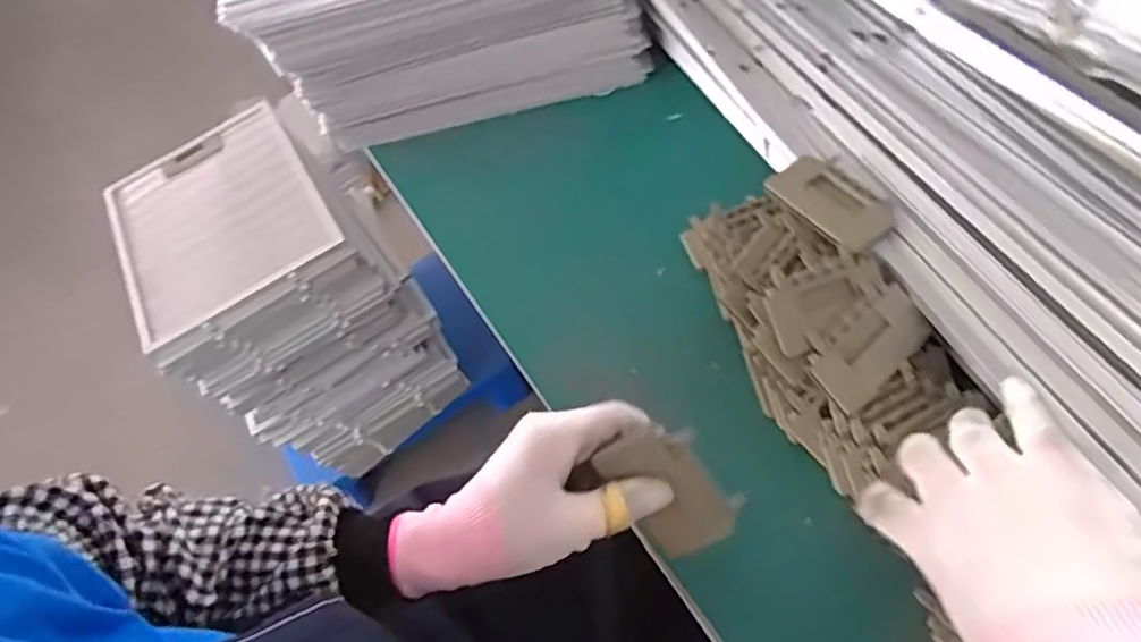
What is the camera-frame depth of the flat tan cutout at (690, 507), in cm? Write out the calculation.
Opposite edges: (628, 435), (716, 543)
Real size parallel to the image plane ≈ 7.5 cm
Apparent size = √((716 − 628)² + (543 − 435)²) = 139 px
Focal length ≈ 700 px
Depth = focal length × real size ÷ apparent size = 700 × 7.5 ÷ 139 = 37.8 cm
